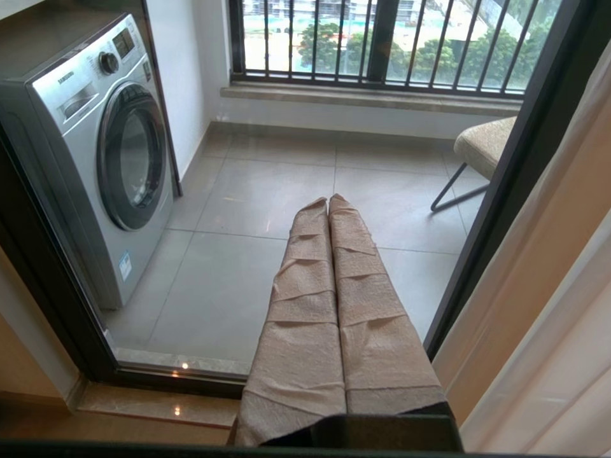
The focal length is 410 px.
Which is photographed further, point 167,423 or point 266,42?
point 266,42

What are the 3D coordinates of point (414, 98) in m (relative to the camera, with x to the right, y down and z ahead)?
(0.543, -0.647, 2.064)

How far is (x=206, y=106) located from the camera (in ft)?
7.030

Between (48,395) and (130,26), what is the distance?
3.726 feet

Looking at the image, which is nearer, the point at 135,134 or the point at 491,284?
the point at 491,284

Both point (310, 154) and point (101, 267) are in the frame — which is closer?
point (101, 267)

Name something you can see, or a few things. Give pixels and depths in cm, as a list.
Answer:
- washing machine (100,146): 111.7 cm
- chair (482,146): 158.7 cm

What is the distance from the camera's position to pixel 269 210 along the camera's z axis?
1818 mm

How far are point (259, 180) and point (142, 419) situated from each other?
1141 millimetres

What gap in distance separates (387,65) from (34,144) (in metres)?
1.635

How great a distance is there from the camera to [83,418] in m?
1.137

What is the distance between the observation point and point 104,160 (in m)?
1.136

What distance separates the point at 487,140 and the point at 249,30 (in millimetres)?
1228

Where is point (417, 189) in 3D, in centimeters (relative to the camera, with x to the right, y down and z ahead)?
(52.8, -18.3, 194.8)

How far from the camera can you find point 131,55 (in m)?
1.267

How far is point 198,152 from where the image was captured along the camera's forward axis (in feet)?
6.740

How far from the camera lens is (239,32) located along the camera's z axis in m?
2.004

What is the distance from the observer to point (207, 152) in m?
2.074
